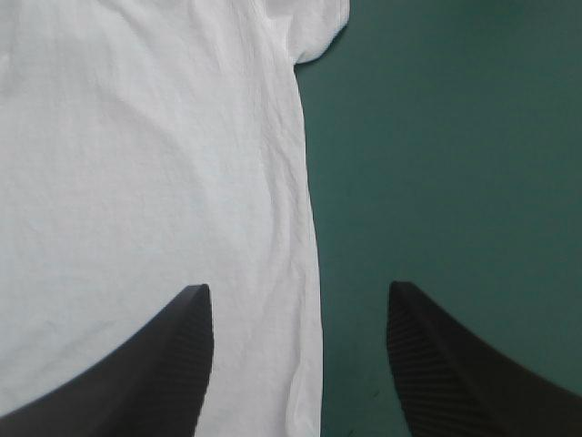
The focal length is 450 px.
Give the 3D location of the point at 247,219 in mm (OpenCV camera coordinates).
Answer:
(-36, 19, 379)

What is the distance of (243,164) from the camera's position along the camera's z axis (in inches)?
15.70

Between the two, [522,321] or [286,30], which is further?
[286,30]

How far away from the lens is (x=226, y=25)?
1.454 ft

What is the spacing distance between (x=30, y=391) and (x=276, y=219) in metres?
0.226

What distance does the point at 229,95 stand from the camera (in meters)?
0.421

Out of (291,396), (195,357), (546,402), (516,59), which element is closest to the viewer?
(546,402)

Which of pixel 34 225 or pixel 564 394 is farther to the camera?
pixel 34 225

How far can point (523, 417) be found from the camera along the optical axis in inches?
2.45

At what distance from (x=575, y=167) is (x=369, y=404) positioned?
0.870 ft

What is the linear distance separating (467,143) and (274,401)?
269 mm

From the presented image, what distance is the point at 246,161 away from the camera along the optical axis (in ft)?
1.310

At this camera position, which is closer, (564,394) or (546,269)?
(564,394)

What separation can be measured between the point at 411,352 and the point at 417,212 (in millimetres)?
295

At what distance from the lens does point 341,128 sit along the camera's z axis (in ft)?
1.346

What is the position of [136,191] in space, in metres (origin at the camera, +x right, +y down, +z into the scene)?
(-0.134, -0.005, 0.394)

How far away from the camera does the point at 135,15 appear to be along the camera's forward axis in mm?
446

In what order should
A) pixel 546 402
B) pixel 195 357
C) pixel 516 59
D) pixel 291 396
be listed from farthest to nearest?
pixel 516 59
pixel 291 396
pixel 195 357
pixel 546 402

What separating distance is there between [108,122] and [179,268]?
6.10 inches

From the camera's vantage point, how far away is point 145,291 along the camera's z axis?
0.364 meters

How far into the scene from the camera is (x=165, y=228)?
382 mm

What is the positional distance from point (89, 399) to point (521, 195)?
0.390 metres

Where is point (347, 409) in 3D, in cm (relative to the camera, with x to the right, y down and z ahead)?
(4.3, 15.7, 33.6)
